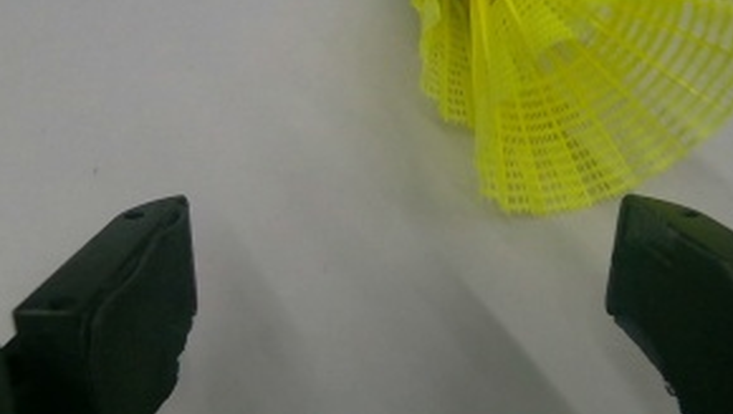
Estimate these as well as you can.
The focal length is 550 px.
camera-to-spot at pixel (92, 23) distance - 15.3 cm
the spot at pixel (521, 289) distance from lens - 12.6 cm
nearer item, the spot at pixel (638, 291) vs the spot at pixel (291, 251) - the spot at pixel (638, 291)
lens-to-spot at pixel (274, 379) distance - 10.9 cm
Distance (the spot at pixel (92, 23), the spot at pixel (521, 289)) - 13.7 cm
dist the spot at pixel (274, 379) to the spot at pixel (494, 11) - 9.4 cm
the spot at pixel (638, 291) → the spot at pixel (291, 251) length - 7.0 cm
